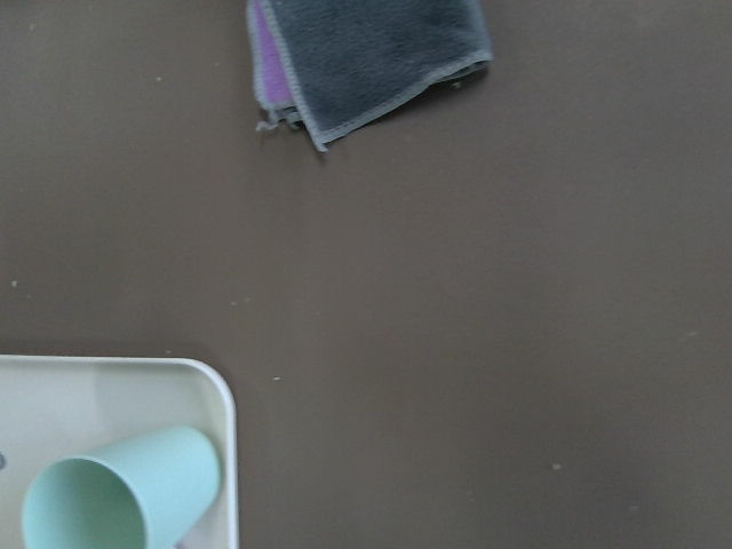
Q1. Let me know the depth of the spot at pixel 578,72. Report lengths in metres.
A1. 0.269 metres

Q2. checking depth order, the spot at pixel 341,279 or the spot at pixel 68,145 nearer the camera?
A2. the spot at pixel 341,279

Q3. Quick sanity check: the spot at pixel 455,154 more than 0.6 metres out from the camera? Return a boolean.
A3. false

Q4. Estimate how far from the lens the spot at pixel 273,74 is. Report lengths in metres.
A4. 0.303 metres

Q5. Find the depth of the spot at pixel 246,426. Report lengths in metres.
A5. 0.325 metres

